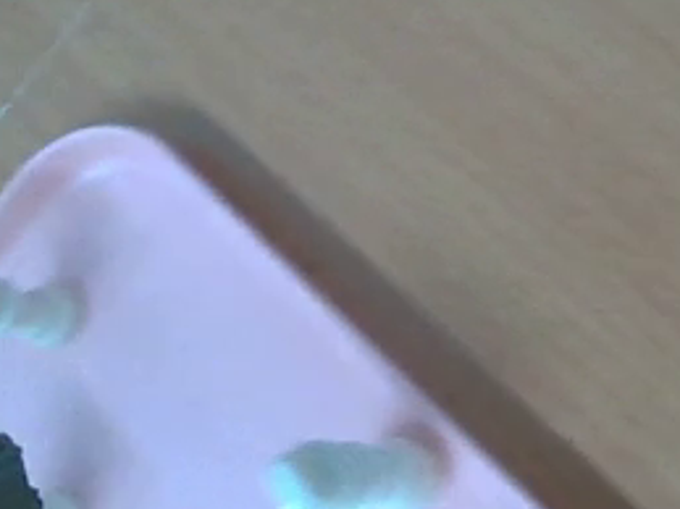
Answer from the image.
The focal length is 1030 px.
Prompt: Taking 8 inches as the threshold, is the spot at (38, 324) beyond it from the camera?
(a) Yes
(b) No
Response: a

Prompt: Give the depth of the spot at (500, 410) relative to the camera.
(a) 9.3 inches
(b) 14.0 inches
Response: a

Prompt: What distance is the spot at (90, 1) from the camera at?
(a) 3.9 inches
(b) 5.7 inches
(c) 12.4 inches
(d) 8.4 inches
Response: c

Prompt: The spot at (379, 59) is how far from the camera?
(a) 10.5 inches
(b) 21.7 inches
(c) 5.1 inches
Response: a

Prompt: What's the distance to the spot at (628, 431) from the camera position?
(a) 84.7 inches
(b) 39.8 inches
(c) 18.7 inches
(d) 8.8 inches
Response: d

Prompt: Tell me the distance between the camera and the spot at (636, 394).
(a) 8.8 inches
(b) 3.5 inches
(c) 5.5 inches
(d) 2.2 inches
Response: a

